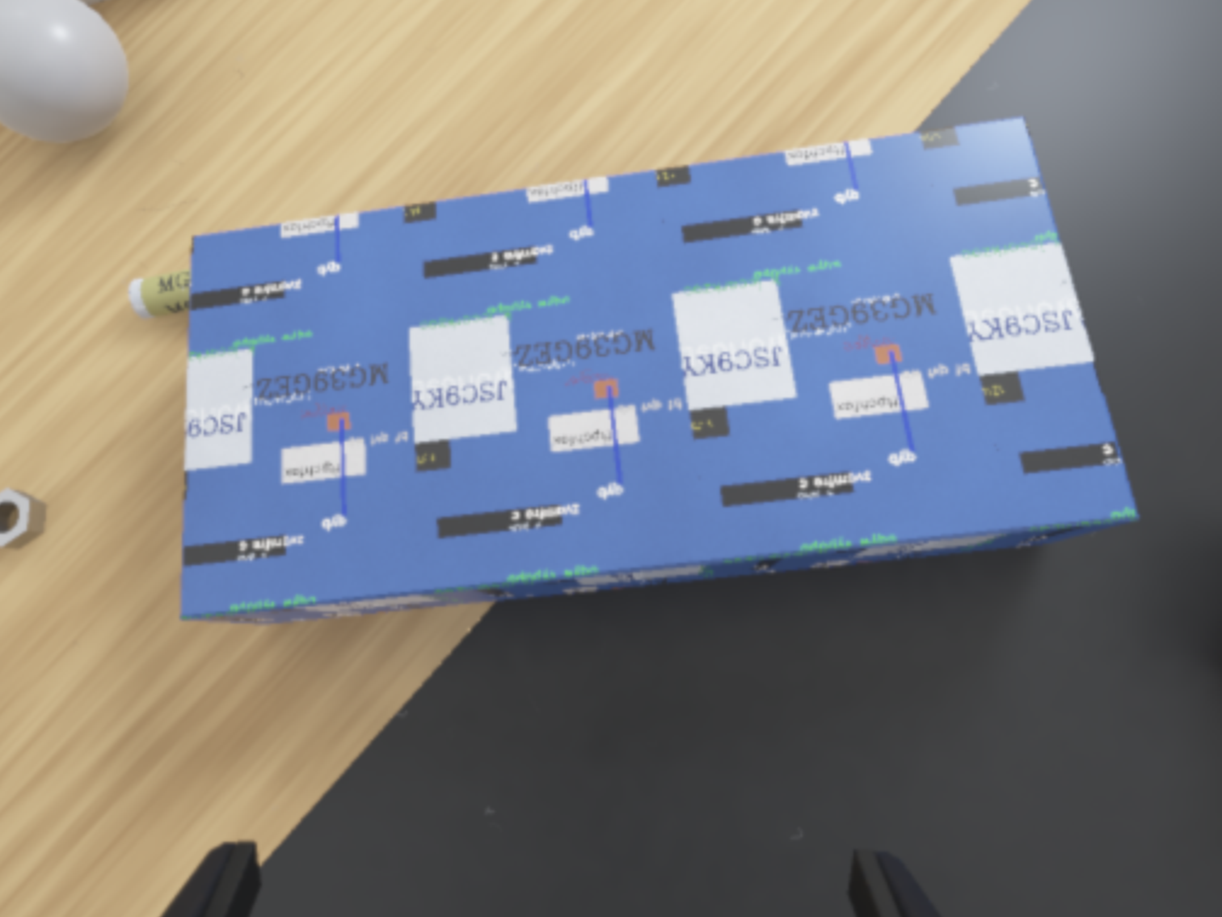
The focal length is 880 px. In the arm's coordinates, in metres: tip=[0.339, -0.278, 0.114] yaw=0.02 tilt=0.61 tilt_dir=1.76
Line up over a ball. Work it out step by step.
Ball: at (44, 64)
Where the gripper would land if lowered vertically: (608, 755)
Error right in the picture ≈ -0.142 m
Error up in the picture ≈ 0.163 m
Picture right, in the arm's axes = (cos(yaw), sin(yaw)) = (cos(0.02), sin(0.02)) = (1.000, 0.020)
Picture up, in the arm's axes = (-sin(yaw), cos(yaw)) = (-0.020, 1.000)
Move = error right · picture right + error up · picture up = -0.142 · (1.000, 0.020) + 0.163 · (-0.020, 1.000) = (-0.145, 0.160) m
Goal = tip + move = (0.339, -0.278) + (-0.145, 0.160) = (0.194, -0.118) m
Length of the move = √((-0.145)² + 0.160²) = 0.216 m
Already lined up (within 0.02 m)? 0.216 ≥ 0.02, so no
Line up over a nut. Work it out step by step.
Nut: at (1, 515)
Where the gripper would land if lowered vertically: (608, 755)
Error right in the picture ≈ -0.155 m
Error up in the picture ≈ 0.052 m
Picture right, in the arm's axes = (cos(yaw), sin(yaw)) = (cos(0.02), sin(0.02)) = (1.000, 0.020)
Picture up, in the arm's axes = (-sin(yaw), cos(yaw)) = (-0.020, 1.000)
Move = error right · picture right + error up · picture up = -0.155 · (1.000, 0.020) + 0.052 · (-0.020, 1.000) = (-0.156, 0.049) m
Goal = tip + move = (0.339, -0.278) + (-0.156, 0.049) = (0.183, -0.229) m
Length of the move = √((-0.156)² + 0.049²) = 0.164 m
Already lined up (within 0.02 m)? 0.164 ≥ 0.02, so no
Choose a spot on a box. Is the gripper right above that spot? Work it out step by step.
Box: at (641, 382)
Where the gripper would land if lowered vertically: (608, 755)
Error right in the picture ≈ 0.008 m
Error up in the picture ≈ 0.074 m
Picture right, in the arm's axes = (cos(yaw), sin(yaw)) = (cos(0.02), sin(0.02)) = (1.000, 0.020)
Picture up, in the arm's axes = (-sin(yaw), cos(yaw)) = (-0.020, 1.000)
Move = error right · picture right + error up · picture up = 0.008 · (1.000, 0.020) + 0.074 · (-0.020, 1.000) = (0.007, 0.074) m
Goal = tip + move = (0.339, -0.278) + (0.007, 0.074) = (0.346, -0.204) m
Length of the move = √(0.007² + 0.074²) = 0.074 m
Lined up (within 0.02 m)? 0.074 ≥ 0.02, so no
